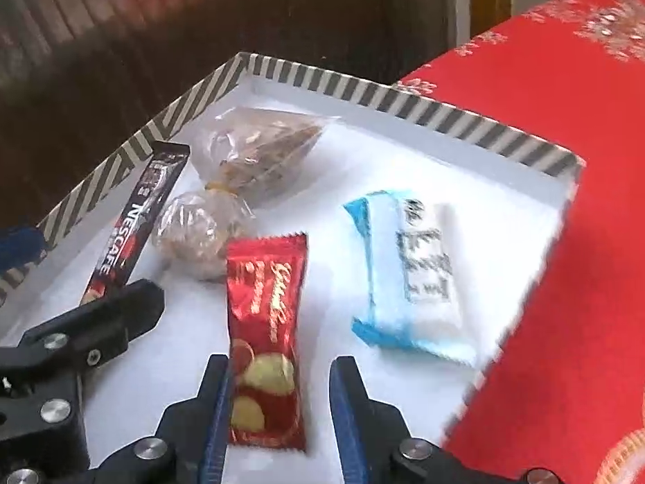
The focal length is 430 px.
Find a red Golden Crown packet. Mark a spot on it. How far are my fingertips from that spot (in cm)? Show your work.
Where the fingertips would meet: at (282, 386), depth ~ 12.9 cm
Red Golden Crown packet: at (267, 349), depth ~ 15.4 cm
Forward = object depth - fingertip depth = 15.4 - 12.9 = 2.5 cm
Right of the fingertips ~ -0.5 cm
Down from the fingertips ~ -0.7 cm
Total distance = sqrt(forward**2 + right**2 + down**2) = sqrt(2.5**2 + (-0.5)**2 + (-0.7)**2) = 2.6 cm
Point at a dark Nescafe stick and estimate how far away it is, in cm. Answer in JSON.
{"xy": [136, 238], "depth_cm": 19.4}
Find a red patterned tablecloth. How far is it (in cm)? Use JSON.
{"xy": [630, 161], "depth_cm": 18.4}
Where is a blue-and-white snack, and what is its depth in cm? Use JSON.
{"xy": [413, 276], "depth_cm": 15.7}
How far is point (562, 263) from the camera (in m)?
0.166
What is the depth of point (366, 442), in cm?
8.0
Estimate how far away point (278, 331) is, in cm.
15.5
